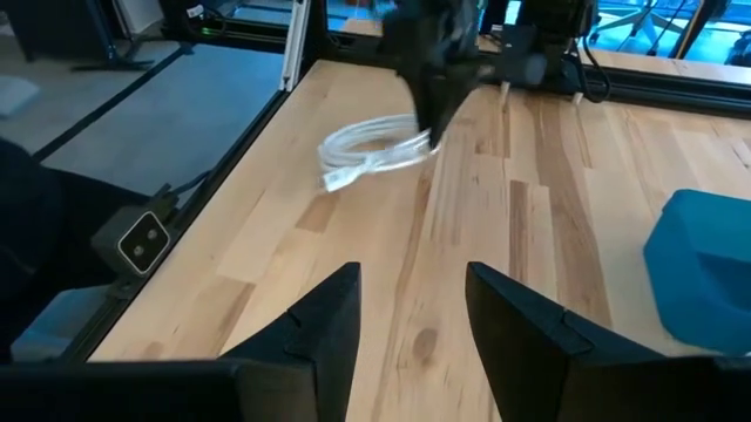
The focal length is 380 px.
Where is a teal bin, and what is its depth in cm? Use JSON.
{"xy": [692, 259], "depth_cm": 29.6}
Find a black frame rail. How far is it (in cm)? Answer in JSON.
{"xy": [665, 92], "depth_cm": 57.5}
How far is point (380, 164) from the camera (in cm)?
43.5
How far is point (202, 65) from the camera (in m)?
2.441
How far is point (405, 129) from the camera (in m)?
0.480
